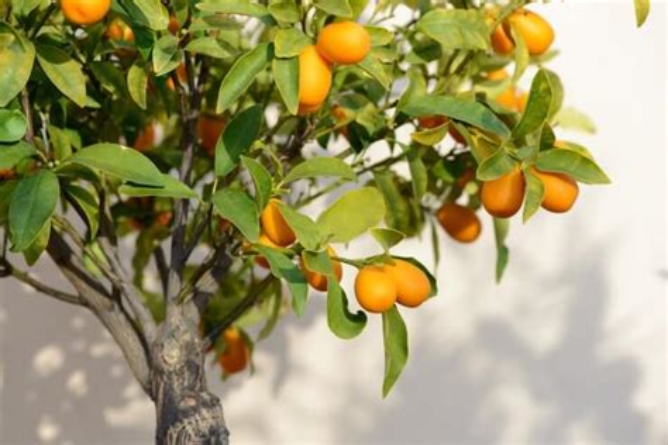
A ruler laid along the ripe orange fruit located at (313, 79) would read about 1.4in.
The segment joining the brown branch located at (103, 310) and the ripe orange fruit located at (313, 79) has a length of 9.8in.
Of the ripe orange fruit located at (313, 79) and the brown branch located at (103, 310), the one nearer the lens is the ripe orange fruit.
